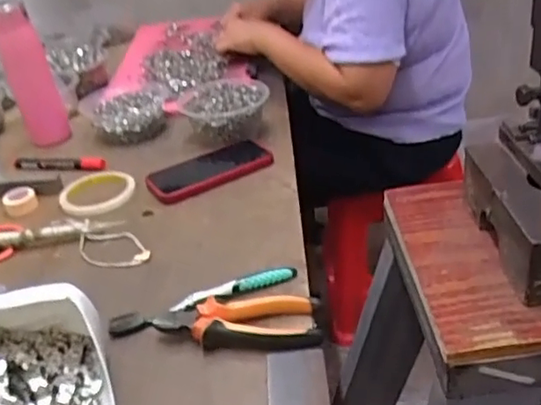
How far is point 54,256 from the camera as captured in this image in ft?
2.31

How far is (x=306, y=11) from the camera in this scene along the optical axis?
127.8cm

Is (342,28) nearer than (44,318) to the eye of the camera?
No

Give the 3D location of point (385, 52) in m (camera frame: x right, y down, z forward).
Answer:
(0.204, -0.267, 1.035)

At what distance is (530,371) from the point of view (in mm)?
558

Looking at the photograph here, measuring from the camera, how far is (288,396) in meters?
0.48

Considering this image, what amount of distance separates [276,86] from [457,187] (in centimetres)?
45.9

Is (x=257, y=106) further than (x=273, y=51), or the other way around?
(x=273, y=51)

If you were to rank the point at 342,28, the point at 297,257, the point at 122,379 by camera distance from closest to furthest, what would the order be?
1. the point at 122,379
2. the point at 297,257
3. the point at 342,28

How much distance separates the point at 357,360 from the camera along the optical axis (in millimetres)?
914

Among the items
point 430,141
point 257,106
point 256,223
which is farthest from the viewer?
point 430,141

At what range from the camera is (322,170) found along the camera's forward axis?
125.4cm

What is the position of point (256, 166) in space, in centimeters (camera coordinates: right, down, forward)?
(-1.9, -4.9, 80.7)

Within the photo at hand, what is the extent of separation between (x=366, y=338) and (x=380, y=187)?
46.1cm

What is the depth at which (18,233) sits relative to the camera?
70.8 cm

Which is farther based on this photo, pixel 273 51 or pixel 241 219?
pixel 273 51

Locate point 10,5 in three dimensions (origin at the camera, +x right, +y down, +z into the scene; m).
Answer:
(-0.372, -0.284, 0.877)

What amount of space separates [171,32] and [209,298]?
3.216ft

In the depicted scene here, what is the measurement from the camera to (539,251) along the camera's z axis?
1.791ft

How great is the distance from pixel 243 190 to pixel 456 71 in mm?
609

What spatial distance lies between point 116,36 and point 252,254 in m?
0.92

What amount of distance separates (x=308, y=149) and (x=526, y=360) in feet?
2.48

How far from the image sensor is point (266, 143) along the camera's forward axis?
2.882 ft
